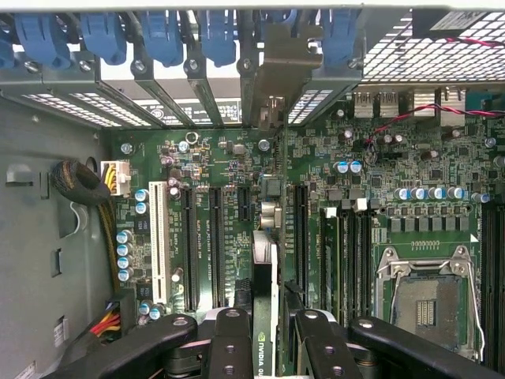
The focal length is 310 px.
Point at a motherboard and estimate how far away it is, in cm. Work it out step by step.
Pixel: (368, 223)
Endpoints: (117, 251), (496, 232)
Span in the image = √((496 − 117)² + (251 − 232)²) = 379 px
Physical span ≈ 28.2 cm
Depth = focal length × physical span / span in the image = 310 × 28.2 / 379 = 23.1 cm
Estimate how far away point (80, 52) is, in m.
0.115
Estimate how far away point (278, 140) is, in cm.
22.8
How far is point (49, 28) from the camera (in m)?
0.103
